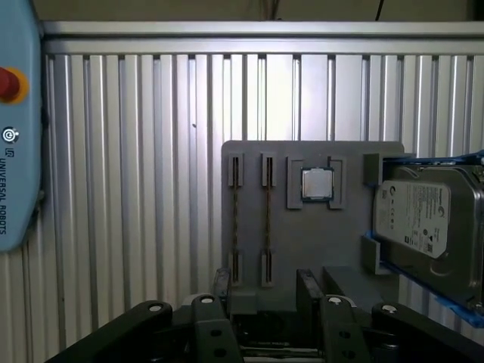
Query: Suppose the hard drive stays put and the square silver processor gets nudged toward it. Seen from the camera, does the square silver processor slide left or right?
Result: right
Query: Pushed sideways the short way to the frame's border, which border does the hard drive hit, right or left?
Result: right
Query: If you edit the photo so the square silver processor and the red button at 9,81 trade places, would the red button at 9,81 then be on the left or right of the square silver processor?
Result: right
